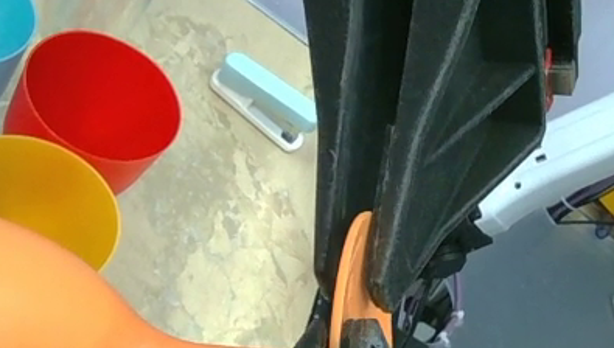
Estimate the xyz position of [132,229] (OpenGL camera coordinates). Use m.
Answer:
(-0.132, -0.044, -0.532)

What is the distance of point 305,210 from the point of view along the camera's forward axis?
25.27 inches

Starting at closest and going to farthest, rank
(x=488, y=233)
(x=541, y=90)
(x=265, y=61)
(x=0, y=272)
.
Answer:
(x=0, y=272), (x=541, y=90), (x=488, y=233), (x=265, y=61)

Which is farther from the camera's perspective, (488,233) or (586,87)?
(586,87)

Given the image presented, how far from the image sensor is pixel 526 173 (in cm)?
49.5

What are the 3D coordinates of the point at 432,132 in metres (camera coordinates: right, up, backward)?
(0.032, 0.010, -0.165)

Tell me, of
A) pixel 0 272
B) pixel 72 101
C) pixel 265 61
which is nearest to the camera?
pixel 0 272

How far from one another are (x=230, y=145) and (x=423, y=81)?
0.486 metres

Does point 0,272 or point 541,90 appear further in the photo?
point 541,90

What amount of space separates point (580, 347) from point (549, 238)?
0.148 m

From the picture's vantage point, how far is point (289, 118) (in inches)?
25.35

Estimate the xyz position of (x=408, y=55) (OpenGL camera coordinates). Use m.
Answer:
(0.024, 0.028, -0.159)

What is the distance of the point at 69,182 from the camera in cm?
35.2

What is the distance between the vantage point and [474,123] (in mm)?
175

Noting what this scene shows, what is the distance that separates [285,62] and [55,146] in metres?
0.422

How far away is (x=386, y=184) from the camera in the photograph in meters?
0.157

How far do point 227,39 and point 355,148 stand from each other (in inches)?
21.99

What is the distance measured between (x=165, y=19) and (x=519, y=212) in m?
0.384

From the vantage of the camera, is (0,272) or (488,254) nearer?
(0,272)

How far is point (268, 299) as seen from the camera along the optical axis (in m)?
0.565

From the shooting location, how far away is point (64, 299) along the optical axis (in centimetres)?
16.3

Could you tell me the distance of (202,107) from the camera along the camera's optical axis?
2.090ft

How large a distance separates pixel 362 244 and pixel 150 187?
16.65 inches
